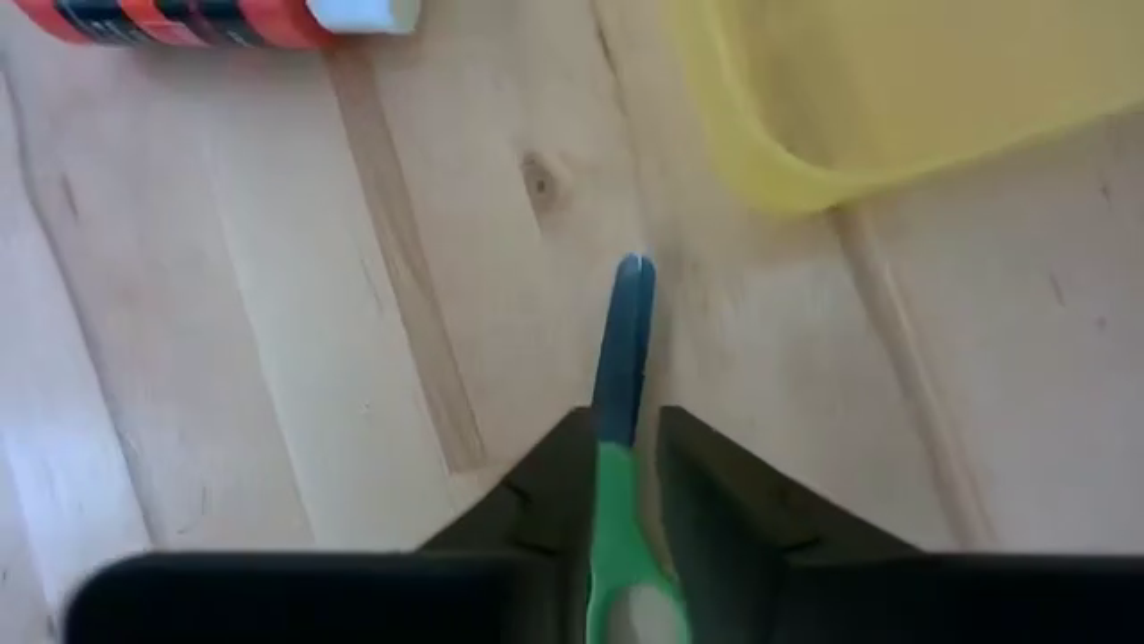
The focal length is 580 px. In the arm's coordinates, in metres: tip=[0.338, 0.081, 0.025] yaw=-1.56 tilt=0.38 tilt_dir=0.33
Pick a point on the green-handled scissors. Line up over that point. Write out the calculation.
Green-handled scissors: at (624, 383)
Spot straight below the gripper: (637, 405)
Gap right in the image: about -0.003 m
Gap up in the image: about 0.005 m
Image right, in the arm's axes = (cos(yaw), sin(yaw)) = (cos(-1.56), sin(-1.56)) = (0.011, -1.000)
Image up, in the arm's axes = (-sin(yaw), cos(yaw)) = (1.000, 0.011)
Move = gap right * image right + gap up * image up = -0.003 * (0.011, -1.000) + 0.005 * (1.000, 0.011) = (0.005, 0.003) m
Goal = tip + move = (0.338, 0.081) + (0.005, 0.003) = (0.343, 0.084) m
Length of the move = sqrt(0.005^2 + 0.003^2) = 0.006 m
Lined up already (within 0.02 m)? 0.006 < 0.02, so yes
